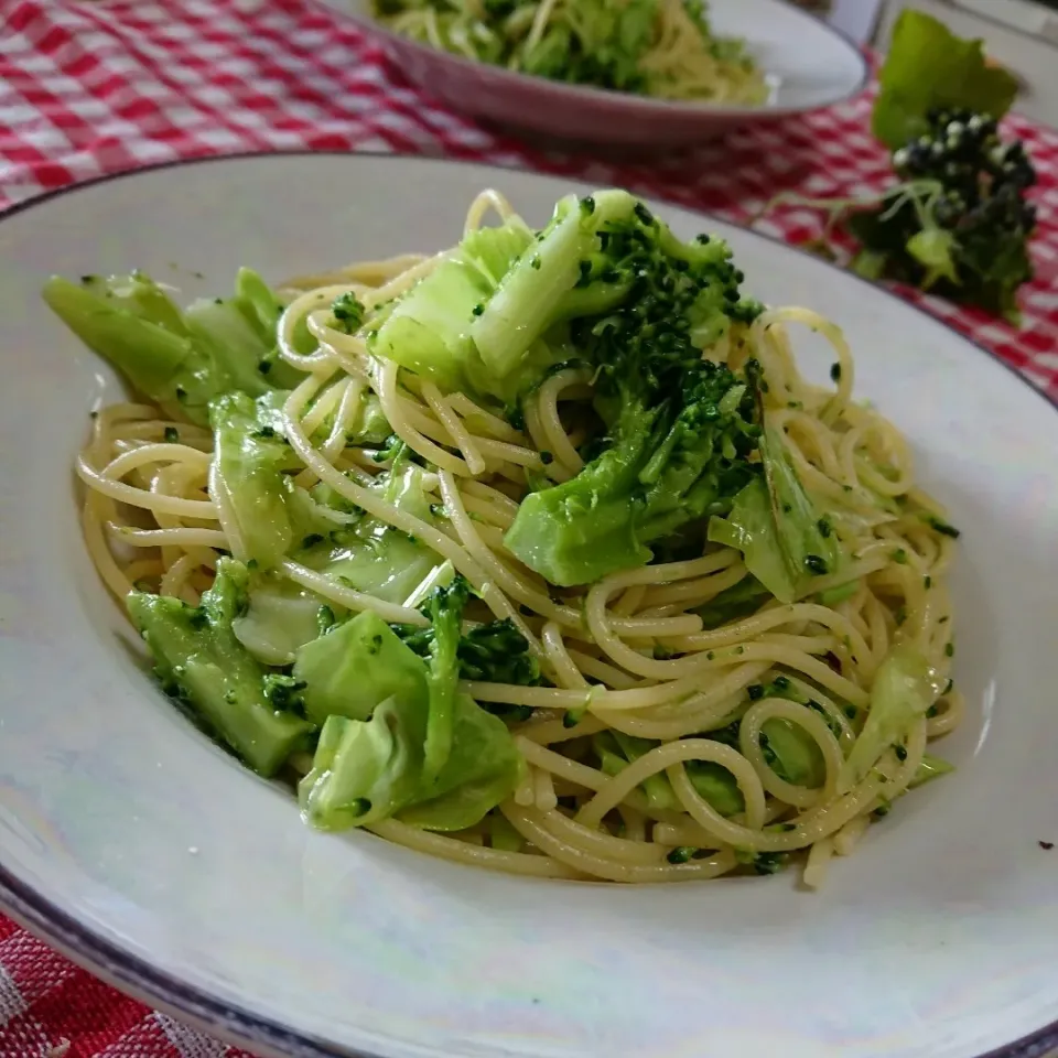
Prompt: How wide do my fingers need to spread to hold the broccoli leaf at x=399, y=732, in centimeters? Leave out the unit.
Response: 3.6

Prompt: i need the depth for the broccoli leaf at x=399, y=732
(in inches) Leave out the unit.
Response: 10.1

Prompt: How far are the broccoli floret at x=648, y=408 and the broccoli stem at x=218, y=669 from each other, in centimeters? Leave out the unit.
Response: 8.4

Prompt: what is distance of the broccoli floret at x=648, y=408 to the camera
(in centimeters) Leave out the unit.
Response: 28.5

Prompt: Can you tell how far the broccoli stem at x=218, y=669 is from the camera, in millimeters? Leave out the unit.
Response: 267

